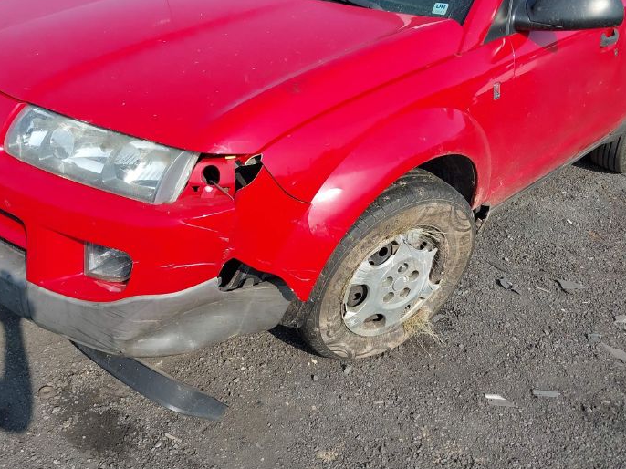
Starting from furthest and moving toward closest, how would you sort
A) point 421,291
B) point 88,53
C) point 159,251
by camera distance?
point 421,291 > point 88,53 > point 159,251

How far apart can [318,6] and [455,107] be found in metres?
0.70

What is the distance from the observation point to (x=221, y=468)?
2.29 metres

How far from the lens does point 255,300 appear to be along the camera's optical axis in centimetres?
218

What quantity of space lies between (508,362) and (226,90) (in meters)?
1.69

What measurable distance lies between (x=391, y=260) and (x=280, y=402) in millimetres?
689

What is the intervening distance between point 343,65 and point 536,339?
1.59 metres

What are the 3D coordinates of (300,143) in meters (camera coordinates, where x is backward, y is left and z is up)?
(-2.01, 0.04, 0.28)

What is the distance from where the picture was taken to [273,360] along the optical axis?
109 inches

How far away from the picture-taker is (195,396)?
2360 mm

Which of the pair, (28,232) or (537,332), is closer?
(28,232)

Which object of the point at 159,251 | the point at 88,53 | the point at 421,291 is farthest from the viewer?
the point at 421,291

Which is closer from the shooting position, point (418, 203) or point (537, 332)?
point (418, 203)

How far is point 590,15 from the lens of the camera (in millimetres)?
2539

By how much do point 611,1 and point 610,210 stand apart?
1.85 metres

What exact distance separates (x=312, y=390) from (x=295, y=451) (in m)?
0.31

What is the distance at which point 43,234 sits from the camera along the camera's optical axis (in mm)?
1996

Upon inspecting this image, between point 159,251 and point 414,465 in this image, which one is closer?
point 159,251

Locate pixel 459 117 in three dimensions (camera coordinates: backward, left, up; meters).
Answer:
(-2.48, -0.55, 0.44)

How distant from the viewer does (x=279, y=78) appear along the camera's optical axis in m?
2.13

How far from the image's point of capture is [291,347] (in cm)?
284

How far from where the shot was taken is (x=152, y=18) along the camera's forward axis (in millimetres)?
2511

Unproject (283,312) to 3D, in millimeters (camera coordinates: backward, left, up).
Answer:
(-2300, 102, -267)
